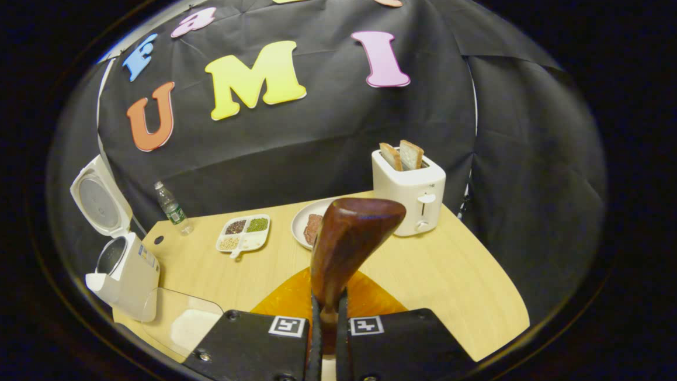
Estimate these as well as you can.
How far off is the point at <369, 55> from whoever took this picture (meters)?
Approximately 0.507 m.
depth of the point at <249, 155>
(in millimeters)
Approximately 616 mm.
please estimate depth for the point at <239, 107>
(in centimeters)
Approximately 54.8 cm.
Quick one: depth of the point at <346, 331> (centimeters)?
Approximately 6.4 cm.
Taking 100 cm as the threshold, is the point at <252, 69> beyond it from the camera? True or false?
False.
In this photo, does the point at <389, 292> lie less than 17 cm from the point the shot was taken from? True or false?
False.
